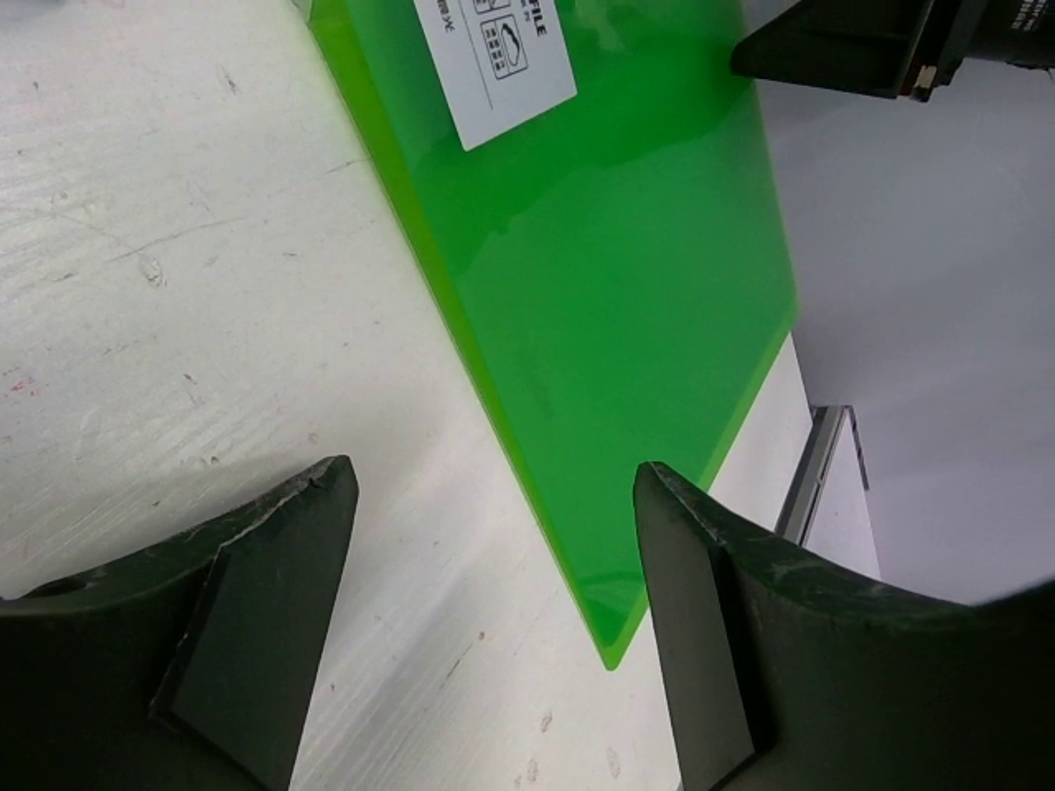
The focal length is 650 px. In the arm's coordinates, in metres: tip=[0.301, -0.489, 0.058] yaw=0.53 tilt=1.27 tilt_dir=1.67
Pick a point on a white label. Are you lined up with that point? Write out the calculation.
White label: at (500, 53)
Where the gripper would land if lowered straight down: (392, 478)
Offset right in the picture ≈ 0.017 m
Offset up in the picture ≈ 0.124 m
Picture right, in the arm's axes = (cos(yaw), sin(yaw)) = (cos(0.53), sin(0.53)) = (0.863, 0.506)
Picture up, in the arm's axes = (-sin(yaw), cos(yaw)) = (-0.506, 0.863)
Move = offset right · picture right + offset up · picture up = 0.017 · (0.863, 0.506) + 0.124 · (-0.506, 0.863) = (-0.048, 0.116) m
New position = tip + move = (0.301, -0.489) + (-0.048, 0.116) = (0.253, -0.373) m
Distance to move = √((-0.048)² + 0.116²) = 0.126 m
Lined up (within 0.02 m)? 0.126 ≥ 0.02, so no
